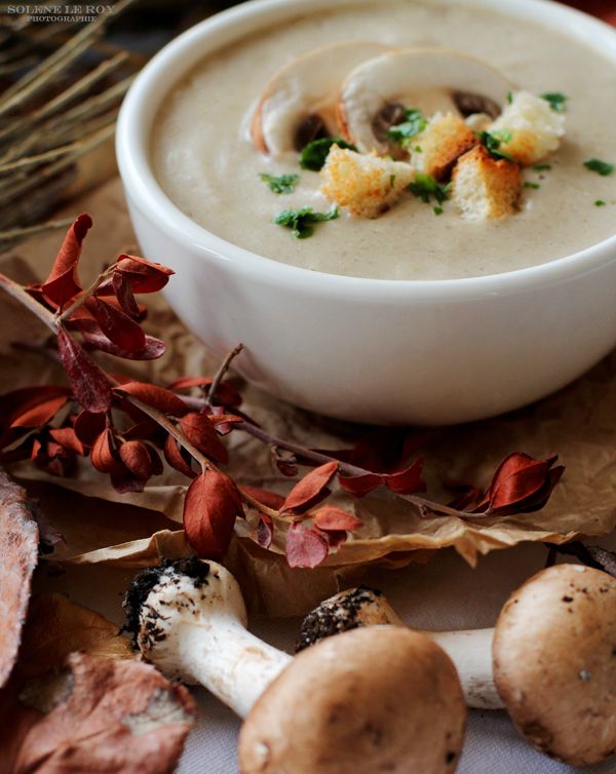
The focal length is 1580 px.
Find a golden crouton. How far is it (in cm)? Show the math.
Position in the image: (363, 182)
Opposite edges: (320, 175), (405, 188)
Size in pixels = √((405 − 320)² + (188 − 175)²) = 86 px
Physical size ≈ 1.9 cm
Distance from the camera = focal length × physical size / size in pixels = 1580 × 1.9 / 86 = 34.9 cm
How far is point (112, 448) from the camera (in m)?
0.35
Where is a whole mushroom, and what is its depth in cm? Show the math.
Position in the image: (307, 689)
Opposite edges: (125, 606), (461, 744)
Size in pixels = √((461 − 125)² + (744 − 606)²) = 363 px
Physical size ≈ 6.6 cm
Distance from the camera = focal length × physical size / size in pixels = 1580 × 6.6 / 363 = 28.7 cm
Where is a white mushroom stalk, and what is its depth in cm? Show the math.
Position in the image: (202, 631)
Opposite edges: (139, 576), (264, 689)
Size in pixels = √((264 − 139)² + (689 − 576)²) = 169 px
Physical size ≈ 3.4 cm
Distance from the camera = focal length × physical size / size in pixels = 1580 × 3.4 / 169 = 31.8 cm
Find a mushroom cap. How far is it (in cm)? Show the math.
Position in the image: (416, 89)
Opposite edges: (338, 104), (500, 73)
Size in pixels = √((500 − 338)² + (104 − 73)²) = 165 px
Physical size ≈ 4.0 cm
Distance from the camera = focal length × physical size / size in pixels = 1580 × 4.0 / 165 = 38.3 cm
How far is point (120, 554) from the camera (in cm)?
33.9
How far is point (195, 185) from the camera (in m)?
0.37
